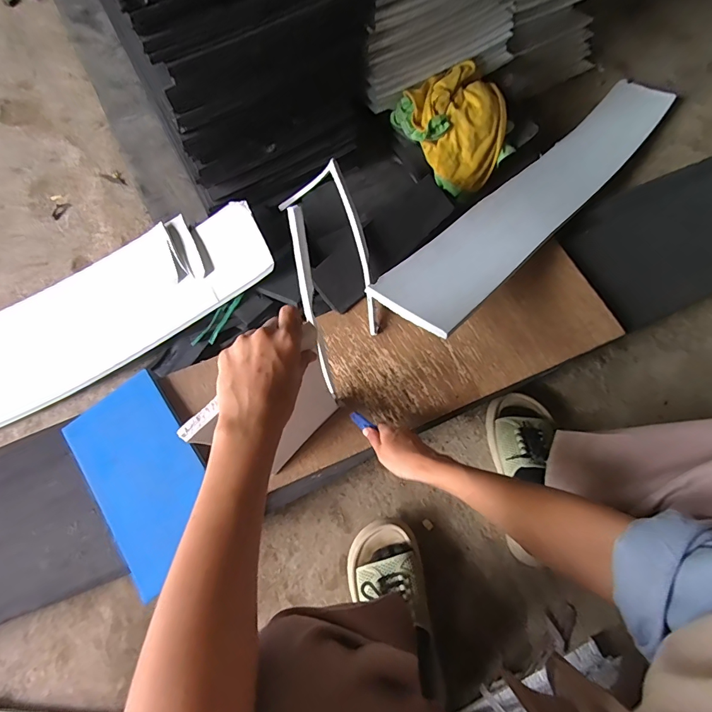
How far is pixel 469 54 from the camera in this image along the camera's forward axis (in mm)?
768

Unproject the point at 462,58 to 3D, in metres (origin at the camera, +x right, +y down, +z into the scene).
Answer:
(0.193, -0.538, 0.766)

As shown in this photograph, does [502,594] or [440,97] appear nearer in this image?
[502,594]

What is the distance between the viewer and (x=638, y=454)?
41.0 centimetres

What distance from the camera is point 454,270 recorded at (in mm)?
622

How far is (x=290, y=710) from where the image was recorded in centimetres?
22.4

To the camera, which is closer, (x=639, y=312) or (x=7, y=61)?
(x=639, y=312)

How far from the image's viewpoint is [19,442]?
0.668 metres

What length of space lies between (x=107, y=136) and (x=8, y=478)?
2.429ft

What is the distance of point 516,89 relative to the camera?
31.64 inches

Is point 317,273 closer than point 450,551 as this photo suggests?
No

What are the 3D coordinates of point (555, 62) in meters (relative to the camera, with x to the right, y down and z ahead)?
(0.434, -0.639, 0.925)

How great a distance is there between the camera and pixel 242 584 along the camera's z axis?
247mm

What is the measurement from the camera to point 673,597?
10.49 inches

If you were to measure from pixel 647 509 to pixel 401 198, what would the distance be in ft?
1.912

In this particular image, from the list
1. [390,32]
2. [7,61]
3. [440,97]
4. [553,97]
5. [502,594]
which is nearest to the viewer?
[502,594]

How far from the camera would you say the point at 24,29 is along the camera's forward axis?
1097 millimetres

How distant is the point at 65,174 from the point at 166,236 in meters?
0.421

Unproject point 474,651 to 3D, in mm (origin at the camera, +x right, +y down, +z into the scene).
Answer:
(162, 402, 576)

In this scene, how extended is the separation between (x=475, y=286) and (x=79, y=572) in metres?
0.667

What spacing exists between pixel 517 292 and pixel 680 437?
339 millimetres

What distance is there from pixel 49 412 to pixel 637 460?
863 mm

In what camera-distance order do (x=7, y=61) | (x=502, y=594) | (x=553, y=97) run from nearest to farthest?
(x=502, y=594)
(x=553, y=97)
(x=7, y=61)
